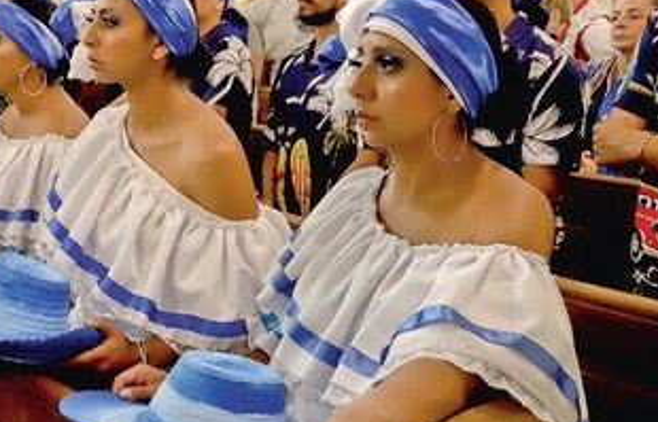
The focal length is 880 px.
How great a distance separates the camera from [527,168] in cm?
257

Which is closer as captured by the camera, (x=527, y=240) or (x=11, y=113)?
(x=527, y=240)

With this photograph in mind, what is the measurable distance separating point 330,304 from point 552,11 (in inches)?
155

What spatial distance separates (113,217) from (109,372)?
41cm

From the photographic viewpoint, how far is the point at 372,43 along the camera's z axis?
1.62 meters

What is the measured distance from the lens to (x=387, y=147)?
168cm

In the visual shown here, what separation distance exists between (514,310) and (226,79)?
8.38ft

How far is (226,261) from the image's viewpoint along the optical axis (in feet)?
6.89

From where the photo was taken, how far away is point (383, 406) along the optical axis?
1.29 meters

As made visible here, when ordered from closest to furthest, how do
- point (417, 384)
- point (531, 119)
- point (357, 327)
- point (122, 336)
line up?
point (417, 384) < point (357, 327) < point (122, 336) < point (531, 119)

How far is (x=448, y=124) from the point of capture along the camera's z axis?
1640 mm

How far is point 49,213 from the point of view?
91.0 inches

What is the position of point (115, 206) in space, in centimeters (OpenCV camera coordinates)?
(-53, -1, 216)

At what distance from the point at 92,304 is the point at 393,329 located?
92cm

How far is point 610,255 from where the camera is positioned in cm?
332

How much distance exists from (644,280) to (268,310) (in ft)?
3.92

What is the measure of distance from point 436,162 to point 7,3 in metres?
1.93

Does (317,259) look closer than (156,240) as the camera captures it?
Yes

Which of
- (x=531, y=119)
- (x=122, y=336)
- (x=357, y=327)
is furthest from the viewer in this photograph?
(x=531, y=119)

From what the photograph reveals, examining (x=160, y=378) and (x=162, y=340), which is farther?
(x=162, y=340)

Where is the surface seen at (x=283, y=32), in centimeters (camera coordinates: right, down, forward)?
(-30, -116, 567)

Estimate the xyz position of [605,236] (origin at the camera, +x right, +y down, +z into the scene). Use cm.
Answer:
(98, 8, 331)

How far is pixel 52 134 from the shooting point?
9.41 feet
